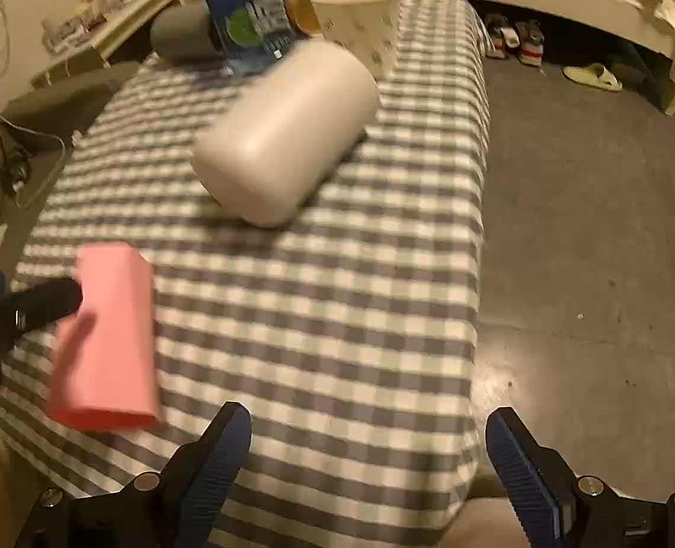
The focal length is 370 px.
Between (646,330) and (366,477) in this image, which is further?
(646,330)

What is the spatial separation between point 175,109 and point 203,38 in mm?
79

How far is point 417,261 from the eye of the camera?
0.643 feet

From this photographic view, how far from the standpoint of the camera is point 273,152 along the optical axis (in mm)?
173

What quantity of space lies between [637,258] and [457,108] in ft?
2.581

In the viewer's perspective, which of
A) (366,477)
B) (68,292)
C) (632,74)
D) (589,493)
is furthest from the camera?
(632,74)

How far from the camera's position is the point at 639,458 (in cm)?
49.6

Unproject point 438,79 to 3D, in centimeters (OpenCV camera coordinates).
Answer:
(7.9, -16.2, 26.3)

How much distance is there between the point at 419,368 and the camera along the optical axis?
171mm

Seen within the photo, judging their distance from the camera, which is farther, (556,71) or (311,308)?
(556,71)

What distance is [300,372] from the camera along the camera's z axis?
0.180m

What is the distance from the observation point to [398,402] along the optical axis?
16.6 cm

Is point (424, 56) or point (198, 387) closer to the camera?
point (198, 387)

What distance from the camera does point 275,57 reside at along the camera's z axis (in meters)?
0.290

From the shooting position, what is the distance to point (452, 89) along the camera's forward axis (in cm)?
25.6

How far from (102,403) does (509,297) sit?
0.733 m

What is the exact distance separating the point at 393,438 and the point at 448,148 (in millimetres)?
183

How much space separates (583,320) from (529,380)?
18.9 cm

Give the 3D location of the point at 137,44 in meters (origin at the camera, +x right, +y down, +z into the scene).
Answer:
(-0.698, -0.799, 0.937)

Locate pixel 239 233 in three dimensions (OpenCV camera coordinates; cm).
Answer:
(-6.2, -2.6, 22.4)

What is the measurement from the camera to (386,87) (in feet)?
0.872

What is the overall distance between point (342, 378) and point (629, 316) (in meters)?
0.796

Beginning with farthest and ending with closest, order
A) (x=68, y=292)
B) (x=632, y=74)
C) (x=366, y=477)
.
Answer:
(x=632, y=74), (x=366, y=477), (x=68, y=292)
